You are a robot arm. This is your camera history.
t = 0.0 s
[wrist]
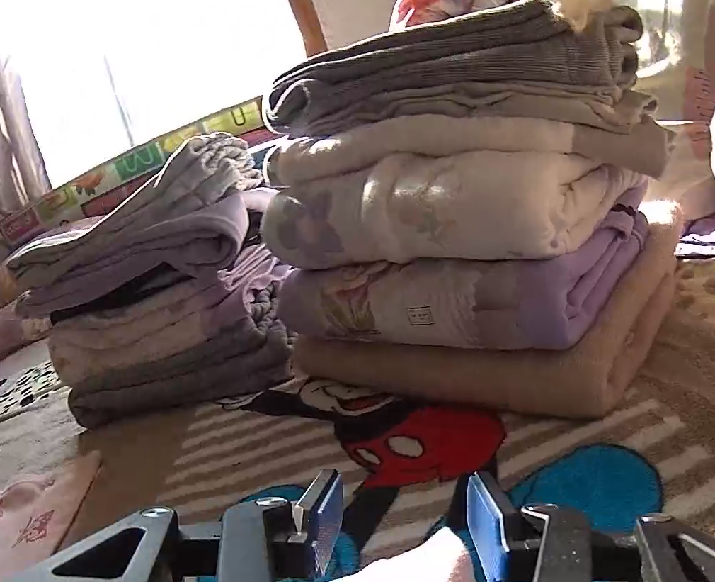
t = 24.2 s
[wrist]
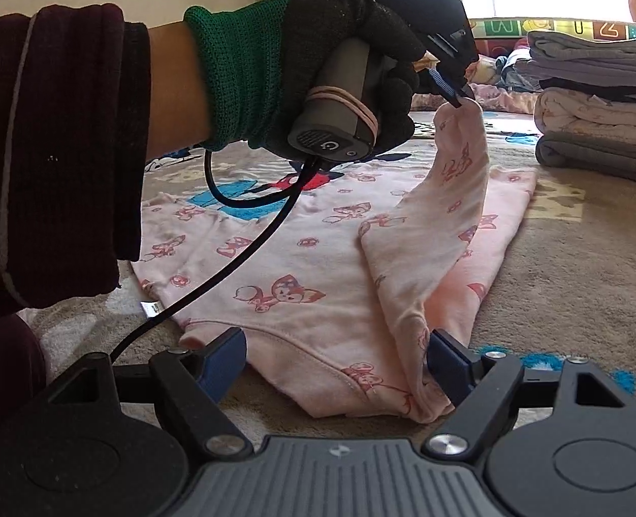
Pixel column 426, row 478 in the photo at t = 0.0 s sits 242 millimetres from the camera.
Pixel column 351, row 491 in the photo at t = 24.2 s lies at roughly 48 millimetres from the camera.
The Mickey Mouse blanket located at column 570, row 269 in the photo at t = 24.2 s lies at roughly 207 millimetres from the camera.
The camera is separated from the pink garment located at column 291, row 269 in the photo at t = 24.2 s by 258 millimetres.
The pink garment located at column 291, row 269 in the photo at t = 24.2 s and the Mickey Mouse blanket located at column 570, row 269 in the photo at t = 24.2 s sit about 189 millimetres from each other.
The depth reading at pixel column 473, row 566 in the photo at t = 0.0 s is 166 millimetres.
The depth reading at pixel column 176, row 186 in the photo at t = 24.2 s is 607 millimetres.
